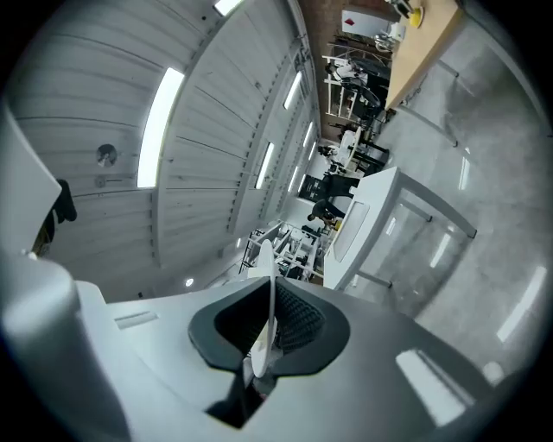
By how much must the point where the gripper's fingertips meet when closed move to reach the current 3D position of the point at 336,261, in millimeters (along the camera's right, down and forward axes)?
(305, 169, 486)

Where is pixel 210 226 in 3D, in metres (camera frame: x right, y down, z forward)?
(-1.111, 0.172, 2.053)

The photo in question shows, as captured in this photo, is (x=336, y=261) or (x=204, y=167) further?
(x=204, y=167)

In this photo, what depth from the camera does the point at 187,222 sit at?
1574mm

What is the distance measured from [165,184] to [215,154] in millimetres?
818

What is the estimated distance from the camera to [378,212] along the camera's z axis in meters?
0.370

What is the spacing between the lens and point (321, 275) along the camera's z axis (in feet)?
5.274

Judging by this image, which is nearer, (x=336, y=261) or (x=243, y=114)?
(x=336, y=261)

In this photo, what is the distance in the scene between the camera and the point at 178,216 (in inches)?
55.39

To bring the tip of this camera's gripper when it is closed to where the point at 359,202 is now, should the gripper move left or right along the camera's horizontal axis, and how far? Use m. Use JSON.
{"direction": "right", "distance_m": 0.409}

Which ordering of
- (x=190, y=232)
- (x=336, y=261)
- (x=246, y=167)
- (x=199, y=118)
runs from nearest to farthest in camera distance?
1. (x=336, y=261)
2. (x=199, y=118)
3. (x=190, y=232)
4. (x=246, y=167)

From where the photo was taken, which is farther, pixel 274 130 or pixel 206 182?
pixel 274 130

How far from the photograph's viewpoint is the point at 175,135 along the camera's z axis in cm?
84.9

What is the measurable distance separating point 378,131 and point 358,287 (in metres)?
3.246

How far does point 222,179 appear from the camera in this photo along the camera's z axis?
6.163ft

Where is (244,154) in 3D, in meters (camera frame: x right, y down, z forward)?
(-0.541, -1.075, 2.085)

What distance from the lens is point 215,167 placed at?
5.410 feet

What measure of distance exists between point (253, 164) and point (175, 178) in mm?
1301

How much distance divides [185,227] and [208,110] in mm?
1496

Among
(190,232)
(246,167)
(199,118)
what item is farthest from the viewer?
(246,167)

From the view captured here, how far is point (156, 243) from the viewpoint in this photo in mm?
1062

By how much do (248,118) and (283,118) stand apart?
4.330ft

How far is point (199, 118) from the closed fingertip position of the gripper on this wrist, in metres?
1.696

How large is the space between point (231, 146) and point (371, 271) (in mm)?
2322

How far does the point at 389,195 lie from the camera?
34.4cm

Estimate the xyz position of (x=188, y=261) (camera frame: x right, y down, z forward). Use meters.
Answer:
(-1.429, 0.732, 1.831)

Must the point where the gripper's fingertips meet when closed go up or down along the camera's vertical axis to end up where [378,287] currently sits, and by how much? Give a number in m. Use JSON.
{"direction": "down", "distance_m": 0.520}
